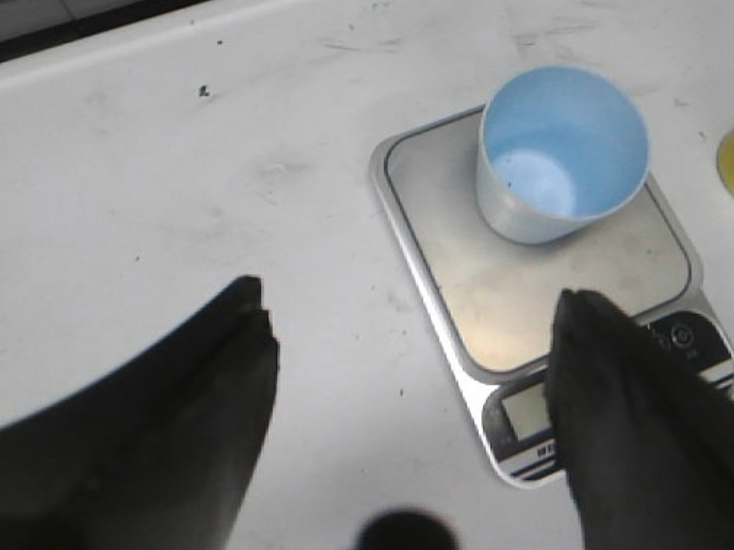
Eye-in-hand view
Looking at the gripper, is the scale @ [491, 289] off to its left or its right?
Right.
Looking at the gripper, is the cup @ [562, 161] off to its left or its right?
Right.
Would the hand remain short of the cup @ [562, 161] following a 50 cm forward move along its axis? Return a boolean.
False
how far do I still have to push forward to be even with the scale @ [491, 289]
Approx. 22.9 cm.
